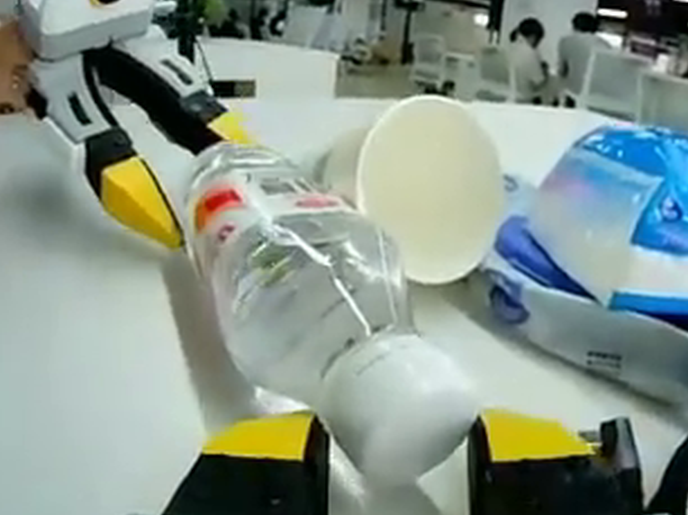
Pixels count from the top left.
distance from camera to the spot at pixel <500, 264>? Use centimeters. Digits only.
20.0
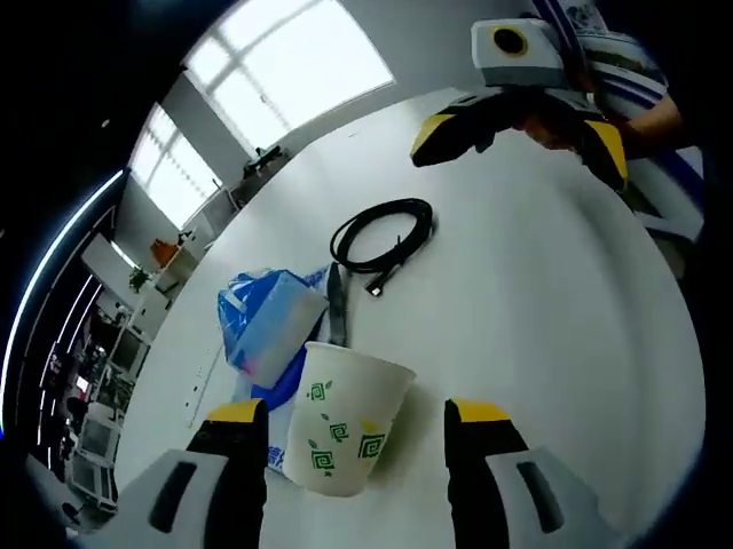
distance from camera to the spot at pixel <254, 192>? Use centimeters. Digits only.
216.8
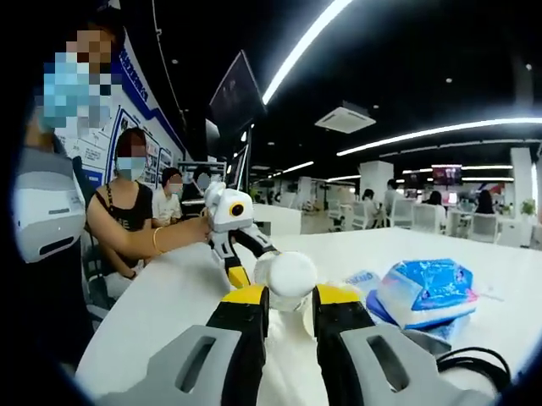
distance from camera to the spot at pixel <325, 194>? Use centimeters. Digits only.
534.9
